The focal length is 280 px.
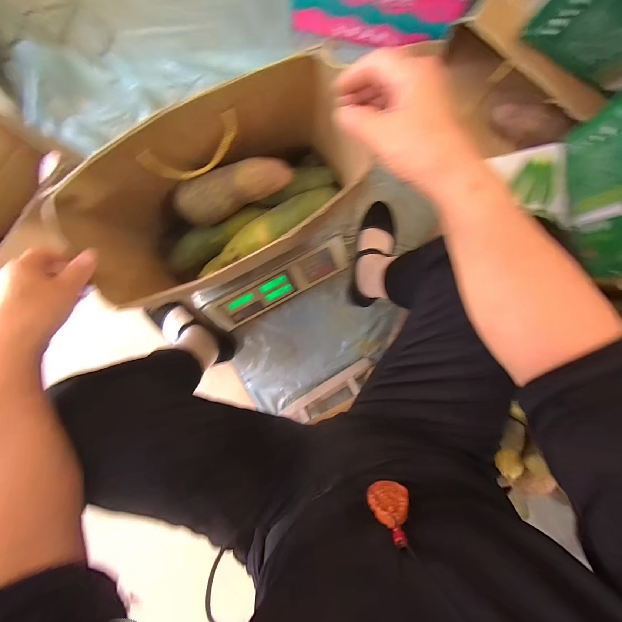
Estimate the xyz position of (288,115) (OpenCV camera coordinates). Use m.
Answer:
(-0.031, -0.273, 0.396)

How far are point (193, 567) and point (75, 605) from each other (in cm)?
13.1

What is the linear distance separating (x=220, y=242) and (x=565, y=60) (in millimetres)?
692

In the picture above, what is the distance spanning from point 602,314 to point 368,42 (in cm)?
74.6

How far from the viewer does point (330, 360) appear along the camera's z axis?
708mm

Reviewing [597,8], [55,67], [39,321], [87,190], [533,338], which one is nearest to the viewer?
[533,338]

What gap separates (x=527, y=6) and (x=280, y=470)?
860mm

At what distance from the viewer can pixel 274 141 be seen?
0.434 metres

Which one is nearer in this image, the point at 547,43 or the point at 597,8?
the point at 597,8

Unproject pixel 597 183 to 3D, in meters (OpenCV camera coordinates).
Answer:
(0.470, -0.210, 0.466)

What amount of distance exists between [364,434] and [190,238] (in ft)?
1.332

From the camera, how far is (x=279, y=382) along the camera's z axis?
720mm

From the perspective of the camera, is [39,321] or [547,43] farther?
[547,43]

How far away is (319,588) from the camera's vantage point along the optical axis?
7.77 inches

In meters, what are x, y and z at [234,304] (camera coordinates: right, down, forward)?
(-0.173, -0.015, 0.642)

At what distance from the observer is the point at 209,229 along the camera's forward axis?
470 millimetres

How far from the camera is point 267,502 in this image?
14.02 inches

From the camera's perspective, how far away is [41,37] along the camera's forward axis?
0.608 m

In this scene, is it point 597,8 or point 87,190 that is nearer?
point 87,190

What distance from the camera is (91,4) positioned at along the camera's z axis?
0.639m

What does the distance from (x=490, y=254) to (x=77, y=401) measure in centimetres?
42.3

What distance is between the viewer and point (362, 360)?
70.7 cm

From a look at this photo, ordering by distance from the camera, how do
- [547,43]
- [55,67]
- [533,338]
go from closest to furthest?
[533,338]
[547,43]
[55,67]
